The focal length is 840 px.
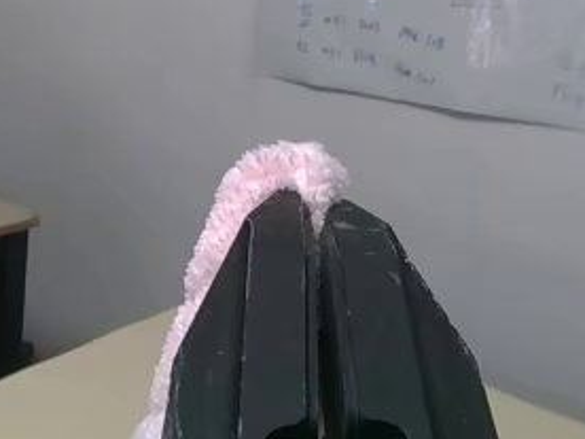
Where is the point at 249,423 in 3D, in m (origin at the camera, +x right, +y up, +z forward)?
(-0.004, -0.019, 0.082)

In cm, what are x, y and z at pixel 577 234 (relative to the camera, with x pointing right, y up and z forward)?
(41.2, -1.9, 126.6)

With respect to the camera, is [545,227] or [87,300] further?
[87,300]

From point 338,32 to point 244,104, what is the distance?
0.743 feet

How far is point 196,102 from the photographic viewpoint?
156.8 centimetres

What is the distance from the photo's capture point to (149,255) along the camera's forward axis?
66.98 inches

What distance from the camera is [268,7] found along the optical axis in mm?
1452

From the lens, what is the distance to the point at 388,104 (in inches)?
54.06

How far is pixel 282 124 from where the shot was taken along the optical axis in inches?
58.29

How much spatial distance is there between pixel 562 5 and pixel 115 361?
79.5 centimetres

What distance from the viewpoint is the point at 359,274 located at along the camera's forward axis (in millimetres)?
104

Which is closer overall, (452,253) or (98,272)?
(452,253)

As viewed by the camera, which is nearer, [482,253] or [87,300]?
[482,253]

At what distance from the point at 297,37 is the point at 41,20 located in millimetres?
629

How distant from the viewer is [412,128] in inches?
53.62

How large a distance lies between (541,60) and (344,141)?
1.136 ft

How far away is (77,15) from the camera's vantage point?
167.2 centimetres

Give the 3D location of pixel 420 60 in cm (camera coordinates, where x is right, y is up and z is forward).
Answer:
(20.2, 25.3, 133.4)

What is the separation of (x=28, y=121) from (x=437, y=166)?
36.89 inches

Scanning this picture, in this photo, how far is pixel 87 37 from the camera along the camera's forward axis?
1.669 m

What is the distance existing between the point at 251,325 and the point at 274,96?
4.599 ft
